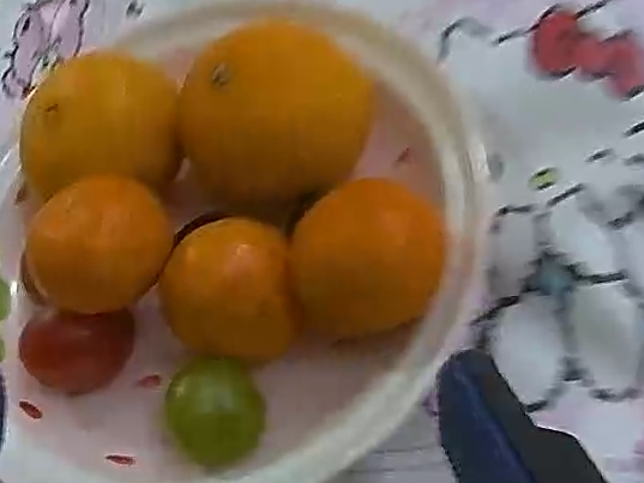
### Could you tell me the width of the orange at x=366, y=248? Measure in centimetres.
~4.2 cm

### Depth of the orange at x=366, y=248 from the viewer? Measure in centimetres.
~18.8 cm

